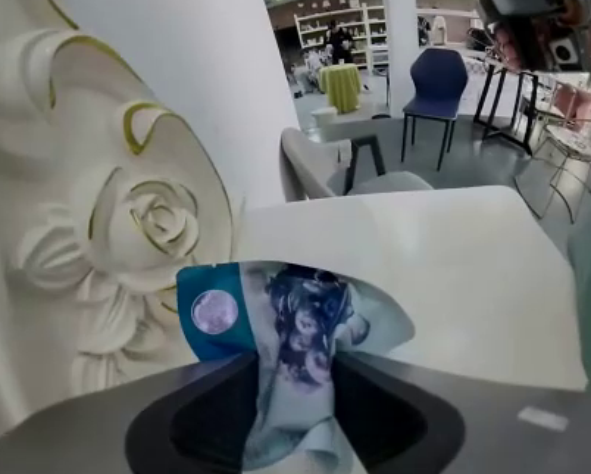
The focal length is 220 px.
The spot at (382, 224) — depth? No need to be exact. 31 centimetres
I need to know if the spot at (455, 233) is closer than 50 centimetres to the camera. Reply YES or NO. YES
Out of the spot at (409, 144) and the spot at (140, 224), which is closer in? The spot at (140, 224)
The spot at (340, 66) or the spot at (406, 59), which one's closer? The spot at (406, 59)
